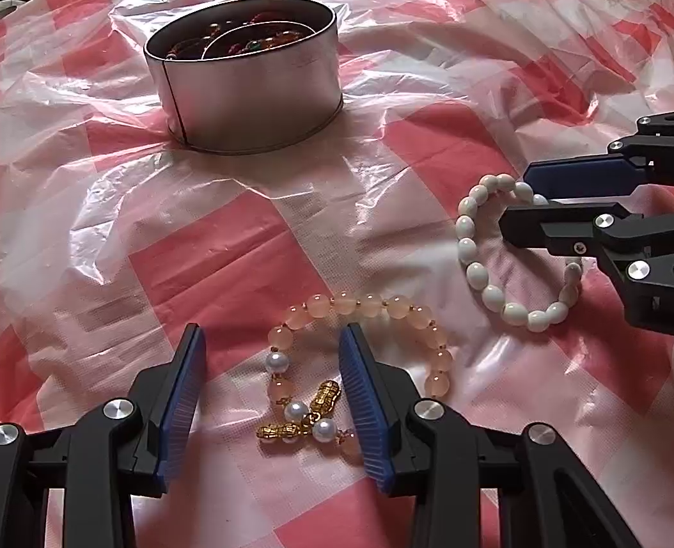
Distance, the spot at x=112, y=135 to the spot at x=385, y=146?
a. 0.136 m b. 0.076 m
a
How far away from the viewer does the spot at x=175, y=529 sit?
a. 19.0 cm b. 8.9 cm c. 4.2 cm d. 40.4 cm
b
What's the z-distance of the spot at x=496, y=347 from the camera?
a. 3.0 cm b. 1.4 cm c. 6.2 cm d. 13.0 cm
d
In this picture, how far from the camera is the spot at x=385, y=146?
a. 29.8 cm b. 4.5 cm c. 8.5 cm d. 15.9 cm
d
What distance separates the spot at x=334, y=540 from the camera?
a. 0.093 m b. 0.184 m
a
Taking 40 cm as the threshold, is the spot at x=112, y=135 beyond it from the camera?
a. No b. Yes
a
